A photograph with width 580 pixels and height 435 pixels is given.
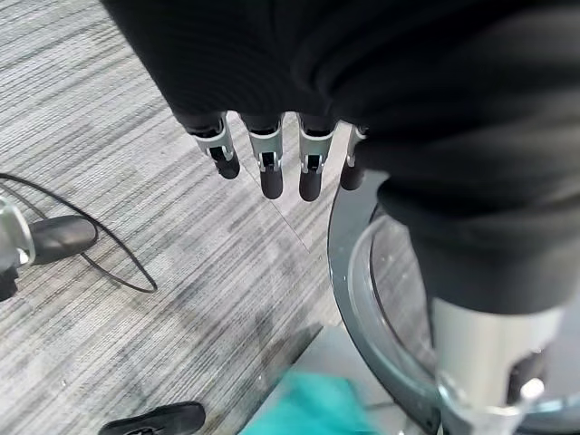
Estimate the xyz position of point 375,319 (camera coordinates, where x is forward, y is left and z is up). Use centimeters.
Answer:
(39.5, -11.0, -12.0)

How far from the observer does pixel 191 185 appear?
1.727ft

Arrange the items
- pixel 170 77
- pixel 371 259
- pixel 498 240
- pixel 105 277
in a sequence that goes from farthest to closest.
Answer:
pixel 105 277 > pixel 371 259 > pixel 170 77 > pixel 498 240

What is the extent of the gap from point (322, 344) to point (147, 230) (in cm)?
40.2

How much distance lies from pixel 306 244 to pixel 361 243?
0.923 feet

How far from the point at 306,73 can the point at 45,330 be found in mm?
550

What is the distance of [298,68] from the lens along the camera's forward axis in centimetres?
6.2

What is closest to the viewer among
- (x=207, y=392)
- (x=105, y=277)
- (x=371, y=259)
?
(x=371, y=259)

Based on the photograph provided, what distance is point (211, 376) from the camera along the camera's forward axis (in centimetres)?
54.6

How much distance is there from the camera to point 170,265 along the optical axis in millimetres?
508

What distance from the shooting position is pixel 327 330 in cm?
61.5

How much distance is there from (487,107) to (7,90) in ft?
1.950

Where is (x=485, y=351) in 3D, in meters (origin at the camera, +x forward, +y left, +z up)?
(0.077, -0.051, -0.032)

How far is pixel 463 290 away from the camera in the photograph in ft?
0.229

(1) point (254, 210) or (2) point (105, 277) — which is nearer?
(2) point (105, 277)

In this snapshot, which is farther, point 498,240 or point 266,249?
point 266,249

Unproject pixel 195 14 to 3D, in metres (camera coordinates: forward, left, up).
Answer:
(0.058, 0.021, 0.045)

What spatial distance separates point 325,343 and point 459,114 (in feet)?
1.950

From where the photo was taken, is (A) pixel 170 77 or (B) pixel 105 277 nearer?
(A) pixel 170 77

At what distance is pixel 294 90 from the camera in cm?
7.8

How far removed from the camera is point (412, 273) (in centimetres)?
35.1

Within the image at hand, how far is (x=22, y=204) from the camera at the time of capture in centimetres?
40.5
